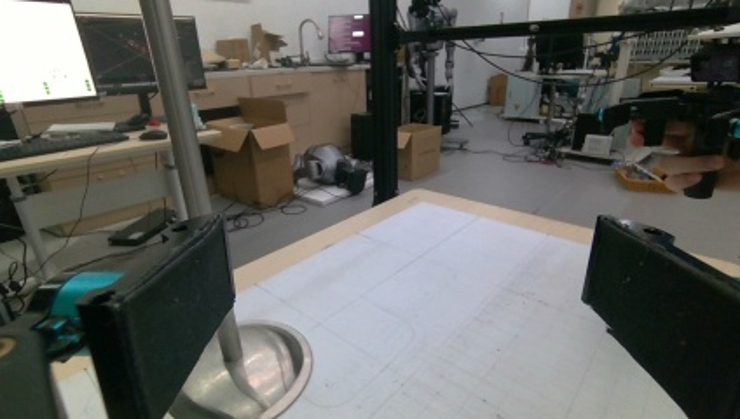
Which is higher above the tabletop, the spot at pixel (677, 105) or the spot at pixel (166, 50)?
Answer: spot at pixel (166, 50)
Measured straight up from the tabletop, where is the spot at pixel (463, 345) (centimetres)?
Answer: 0.0
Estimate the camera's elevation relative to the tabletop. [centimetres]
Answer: 27.4
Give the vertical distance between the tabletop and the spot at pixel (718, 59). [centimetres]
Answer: 27.8
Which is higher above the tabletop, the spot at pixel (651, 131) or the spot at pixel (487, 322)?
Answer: spot at pixel (651, 131)
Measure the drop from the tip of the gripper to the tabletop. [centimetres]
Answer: 22.9
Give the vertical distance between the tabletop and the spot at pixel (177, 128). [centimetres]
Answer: 23.7
